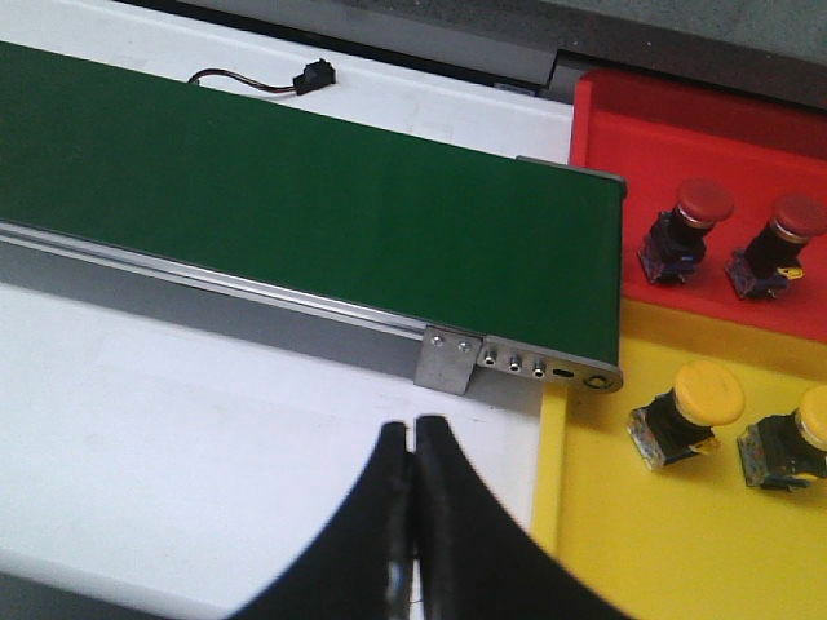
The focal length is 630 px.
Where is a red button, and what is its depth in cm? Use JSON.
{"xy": [704, 199], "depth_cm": 42.6}
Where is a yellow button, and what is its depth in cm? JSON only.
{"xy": [707, 390], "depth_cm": 34.6}
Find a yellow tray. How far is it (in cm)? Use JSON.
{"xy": [679, 543], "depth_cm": 37.0}
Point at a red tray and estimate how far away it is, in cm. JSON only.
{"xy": [655, 132], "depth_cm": 58.2}
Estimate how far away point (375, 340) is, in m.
0.431
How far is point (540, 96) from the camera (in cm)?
60.4
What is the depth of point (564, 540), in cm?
36.4
